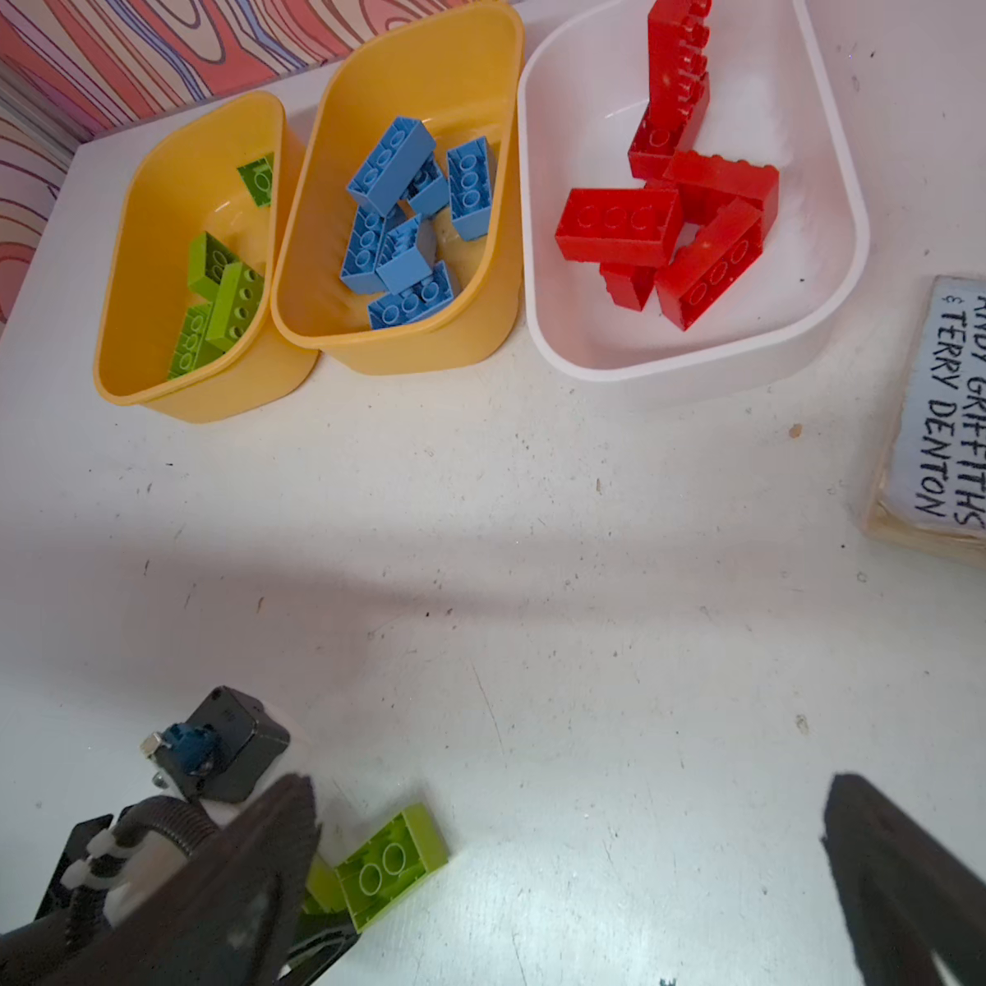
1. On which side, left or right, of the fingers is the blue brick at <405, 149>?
Pretty sure it's left.
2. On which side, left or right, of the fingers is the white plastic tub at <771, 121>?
Pretty sure it's right.
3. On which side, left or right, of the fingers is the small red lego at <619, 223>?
Pretty sure it's right.
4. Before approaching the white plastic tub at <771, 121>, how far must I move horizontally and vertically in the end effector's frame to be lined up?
Move the gripper 13.5 cm to the right and 12.4 cm up.
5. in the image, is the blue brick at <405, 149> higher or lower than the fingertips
The blue brick at <405, 149> is higher in the image.
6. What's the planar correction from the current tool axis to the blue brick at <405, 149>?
The sideways and vertical offset from the gripper's axis to the blue brick at <405, 149> is 10.6 cm to the left and 11.2 cm up.
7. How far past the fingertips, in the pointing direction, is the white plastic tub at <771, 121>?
The white plastic tub at <771, 121>: 34.4 cm.
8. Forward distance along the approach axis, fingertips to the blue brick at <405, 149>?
38.4 cm along the approach axis.
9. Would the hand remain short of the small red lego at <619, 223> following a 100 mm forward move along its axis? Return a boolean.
true
